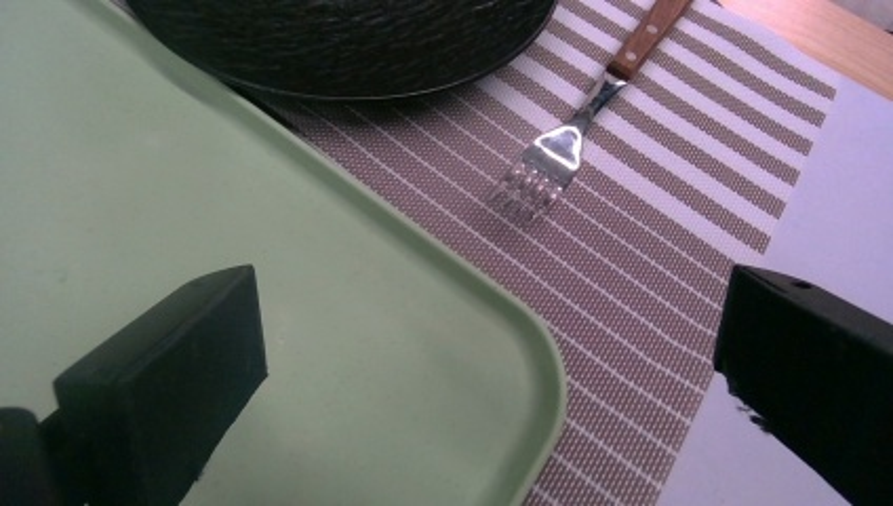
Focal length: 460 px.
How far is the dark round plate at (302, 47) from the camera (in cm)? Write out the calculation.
True size ≈ 14.2 cm
Edges: (171, 49), (521, 49)
Apparent size = 521 − 171 = 350 px
Depth = focal length × true size ÷ apparent size = 460 × 14.2 ÷ 350 = 18.7 cm
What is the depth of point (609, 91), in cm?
21.9
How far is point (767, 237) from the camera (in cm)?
20.4
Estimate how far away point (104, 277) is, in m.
0.16
